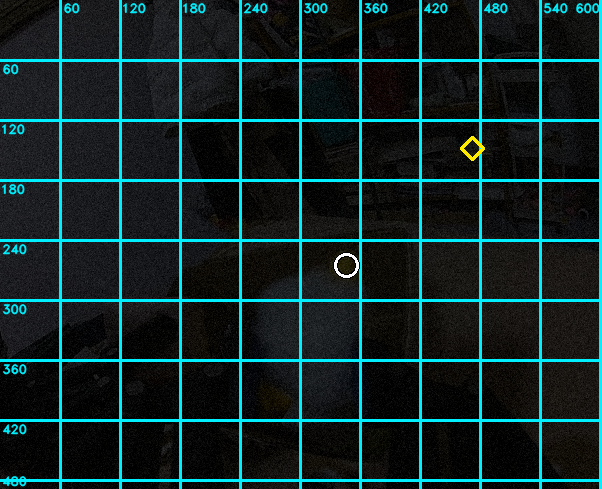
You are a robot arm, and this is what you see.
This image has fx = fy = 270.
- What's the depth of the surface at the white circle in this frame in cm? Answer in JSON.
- {"value_cm": 12.9}
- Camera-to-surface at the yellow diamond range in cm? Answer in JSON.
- {"value_cm": 70.1}
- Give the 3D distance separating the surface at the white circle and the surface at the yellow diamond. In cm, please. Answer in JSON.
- {"value_cm": 85.0}
